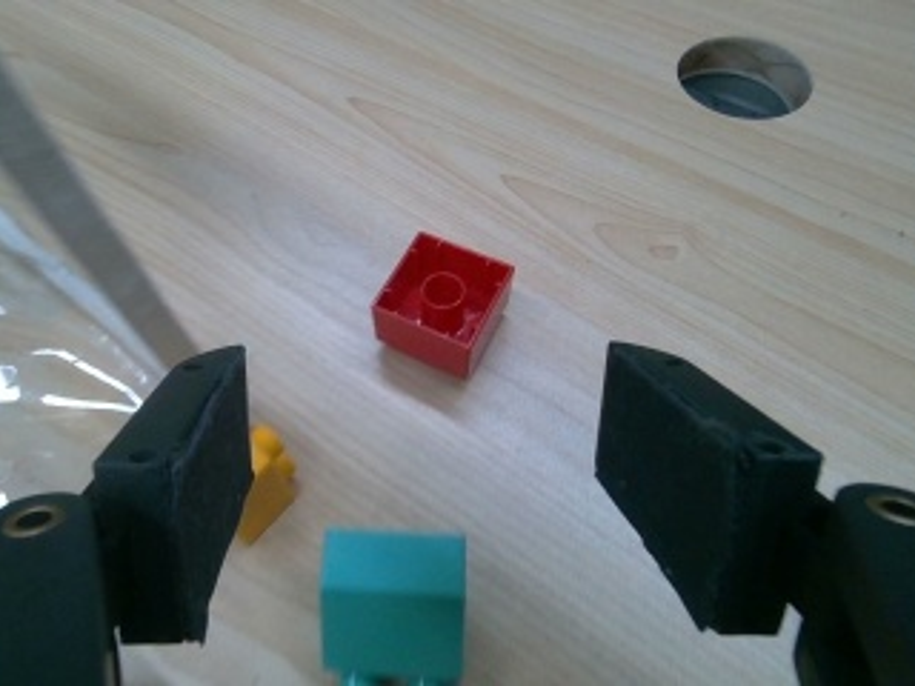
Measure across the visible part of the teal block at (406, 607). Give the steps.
Actual span ≈ 3.1 cm
Opposite edges: (321, 607), (464, 607)
Span in the image = 464 − 321 = 143 px
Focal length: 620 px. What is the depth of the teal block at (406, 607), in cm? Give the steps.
Distance = focal length × actual span / span in the image = 620 × 3.1 / 143 = 13.4 cm
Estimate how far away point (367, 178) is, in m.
0.234
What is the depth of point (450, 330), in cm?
18.5
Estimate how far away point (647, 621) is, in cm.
15.3
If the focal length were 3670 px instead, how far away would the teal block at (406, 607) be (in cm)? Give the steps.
Distance = focal length × actual span / span in the image = 3670 × 3.1 / 143 = 79.6 cm
